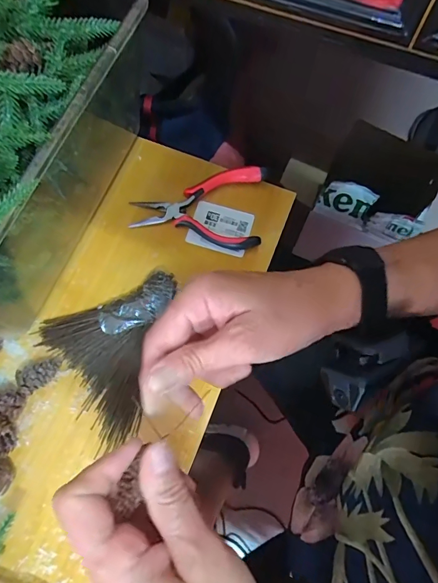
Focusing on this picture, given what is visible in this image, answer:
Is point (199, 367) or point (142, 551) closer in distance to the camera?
point (142, 551)

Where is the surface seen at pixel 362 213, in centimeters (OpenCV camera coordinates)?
(24.5, -13.4, 68.0)

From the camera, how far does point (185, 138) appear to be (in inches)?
26.63

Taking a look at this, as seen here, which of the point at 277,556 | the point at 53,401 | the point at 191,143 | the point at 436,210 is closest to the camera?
the point at 53,401

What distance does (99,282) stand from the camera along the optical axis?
379 mm

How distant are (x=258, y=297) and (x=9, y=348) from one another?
0.821 ft

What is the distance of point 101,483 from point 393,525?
0.183 meters

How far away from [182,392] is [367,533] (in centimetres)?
15.5

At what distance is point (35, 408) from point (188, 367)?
0.191 metres

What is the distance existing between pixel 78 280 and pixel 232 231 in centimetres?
15.5

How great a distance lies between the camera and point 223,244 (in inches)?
15.16

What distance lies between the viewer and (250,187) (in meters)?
0.410

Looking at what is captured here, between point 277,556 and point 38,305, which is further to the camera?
point 277,556

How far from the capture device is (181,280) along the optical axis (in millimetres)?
390

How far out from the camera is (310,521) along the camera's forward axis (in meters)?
0.320

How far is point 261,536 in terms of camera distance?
0.775 metres

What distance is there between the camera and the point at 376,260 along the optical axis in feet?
0.784

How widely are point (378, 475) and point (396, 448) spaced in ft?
0.072

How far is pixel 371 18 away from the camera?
10.96 inches

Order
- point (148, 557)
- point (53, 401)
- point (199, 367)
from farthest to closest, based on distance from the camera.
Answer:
point (53, 401), point (199, 367), point (148, 557)

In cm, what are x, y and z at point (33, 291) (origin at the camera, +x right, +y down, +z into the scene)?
(-17.3, 0.0, 37.0)

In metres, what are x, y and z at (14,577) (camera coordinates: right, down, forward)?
(-0.153, 0.214, 0.298)

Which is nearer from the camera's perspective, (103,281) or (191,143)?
(103,281)
